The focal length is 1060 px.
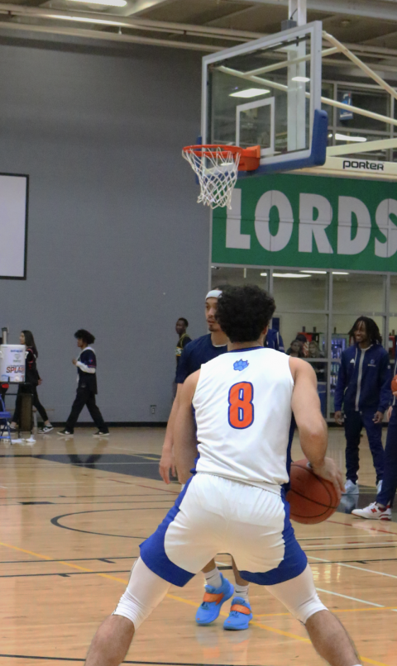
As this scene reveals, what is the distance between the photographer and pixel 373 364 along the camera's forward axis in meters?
10.6

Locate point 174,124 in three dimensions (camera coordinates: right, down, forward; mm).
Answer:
(-492, -4212, 21302)

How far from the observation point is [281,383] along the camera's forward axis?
3726 mm

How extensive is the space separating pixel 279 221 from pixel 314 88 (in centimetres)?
994

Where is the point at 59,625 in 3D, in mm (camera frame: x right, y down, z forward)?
(-706, 1480, 5394)

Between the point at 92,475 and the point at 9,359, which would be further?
the point at 9,359

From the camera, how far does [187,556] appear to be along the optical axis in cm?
367

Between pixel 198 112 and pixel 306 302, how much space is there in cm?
461

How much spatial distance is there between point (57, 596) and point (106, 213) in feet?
49.5

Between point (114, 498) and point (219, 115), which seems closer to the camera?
point (114, 498)

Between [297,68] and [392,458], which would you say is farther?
[297,68]

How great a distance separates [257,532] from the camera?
3616 mm

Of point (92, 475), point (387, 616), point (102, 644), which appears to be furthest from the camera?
point (92, 475)

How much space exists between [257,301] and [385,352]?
695cm

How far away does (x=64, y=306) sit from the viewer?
66.6ft

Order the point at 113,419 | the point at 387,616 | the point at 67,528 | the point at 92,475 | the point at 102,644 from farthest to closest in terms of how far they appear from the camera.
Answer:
the point at 113,419 > the point at 92,475 > the point at 67,528 > the point at 387,616 > the point at 102,644

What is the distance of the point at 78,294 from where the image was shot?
67.1ft

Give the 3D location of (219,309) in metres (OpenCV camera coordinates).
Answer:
(0.08, -0.09, 3.93)

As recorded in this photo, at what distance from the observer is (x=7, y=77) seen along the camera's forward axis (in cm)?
1978

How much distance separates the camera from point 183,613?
19.1ft

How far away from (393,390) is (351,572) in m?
2.38

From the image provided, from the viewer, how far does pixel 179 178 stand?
70.2 ft

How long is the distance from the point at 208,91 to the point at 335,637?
11556 millimetres
